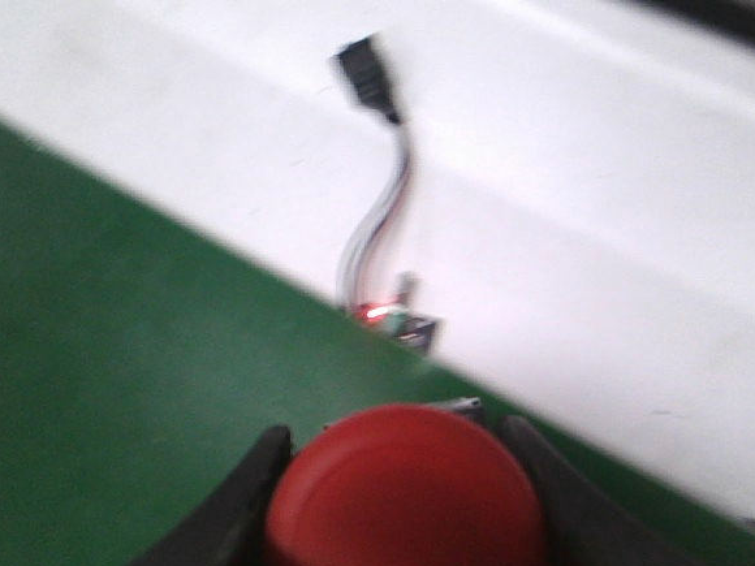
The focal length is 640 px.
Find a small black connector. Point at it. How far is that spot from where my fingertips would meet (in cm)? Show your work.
Where the fingertips would meet: pixel (400, 472), depth ≈ 11.7 cm
Small black connector: pixel (359, 61), depth ≈ 28.1 cm
Ahead = object depth - fingertip depth = 28.1 - 11.7 = 16.4 cm
Right of the fingertips ≈ -1.7 cm
Down from the fingertips ≈ -13.6 cm
Total distance = √(ahead² + right² + down²) = √(16.4² + (-1.7)² + (-13.6)²) = 21.4 cm
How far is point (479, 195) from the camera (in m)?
0.27
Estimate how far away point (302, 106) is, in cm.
28.8
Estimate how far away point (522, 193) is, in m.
0.27
